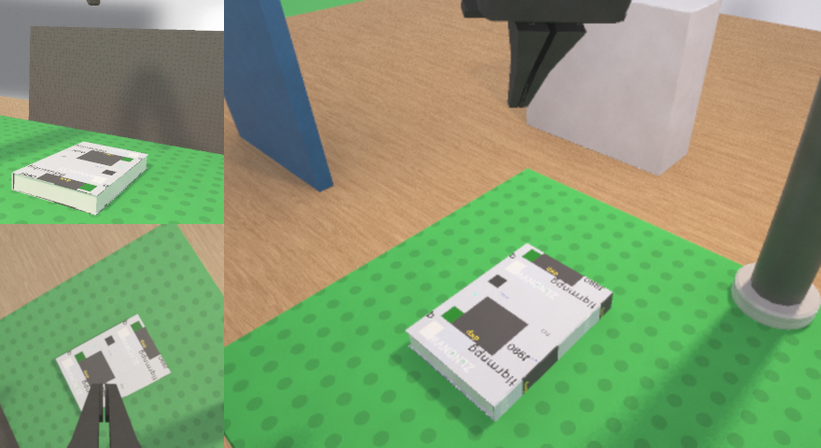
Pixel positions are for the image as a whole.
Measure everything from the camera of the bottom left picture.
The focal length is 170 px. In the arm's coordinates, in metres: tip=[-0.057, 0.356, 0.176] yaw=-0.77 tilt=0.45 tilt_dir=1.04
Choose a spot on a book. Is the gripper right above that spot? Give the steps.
Book: pixel (114, 361)
Where the gripper would land: (116, 359)
Error right in the picture ≈ -0.006 m
Error up in the picture ≈ -0.003 m
Picture right, in the arm's axes = (cos(yaw), sin(yaw)) = (cos(-0.77), sin(-0.77)) = (0.718, -0.696)
Picture up, in the arm's axes = (-sin(yaw), cos(yaw)) = (0.696, 0.718)
Move = error right · picture right + error up · picture up = -0.006 · (0.718, -0.696) + (-0.003) · (0.696, 0.718) = (-0.006, 0.002) m
New position = tip + move = (-0.057, 0.356) + (-0.006, 0.002) = (-0.063, 0.358) m
Distance to move = √((-0.006)² + 0.002²) = 0.006 m
Lined up (within 0.02 m)? 0.006 < 0.02, so yes
